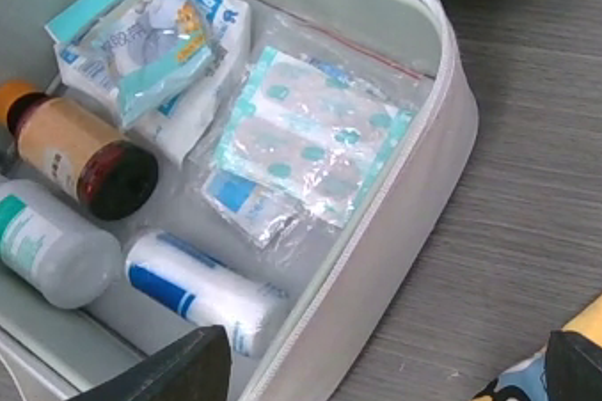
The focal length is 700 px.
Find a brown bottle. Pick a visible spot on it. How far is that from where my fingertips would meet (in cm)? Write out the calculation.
Where the fingertips would meet: pixel (385, 345), depth ≈ 14.9 cm
Brown bottle: pixel (79, 151), depth ≈ 35.6 cm
Forward = object depth - fingertip depth = 35.6 - 14.9 = 20.7 cm
Right of the fingertips ≈ -16.0 cm
Down from the fingertips ≈ -7.4 cm
Distance = sqrt(forward^2 + right^2 + down^2) = sqrt(20.7^2 + (-16.0)^2 + (-7.4)^2) = 27.2 cm
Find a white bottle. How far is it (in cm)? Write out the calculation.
Position in the image: (68, 258)
Edges: (5, 263), (58, 199)
Size in pixels = sqrt((58 - 5)^2 + (263 - 199)^2) = 83 px
Physical size ≈ 4.2 cm
Distance = focal length * physical size / size in pixels = 700 * 4.2 / 83 = 35.4 cm
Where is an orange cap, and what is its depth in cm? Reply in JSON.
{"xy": [16, 89], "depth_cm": 38.7}
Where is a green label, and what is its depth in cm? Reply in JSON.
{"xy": [4, 213], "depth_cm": 35.7}
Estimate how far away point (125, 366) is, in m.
0.338
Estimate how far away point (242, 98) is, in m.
0.365
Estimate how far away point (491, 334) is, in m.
0.339
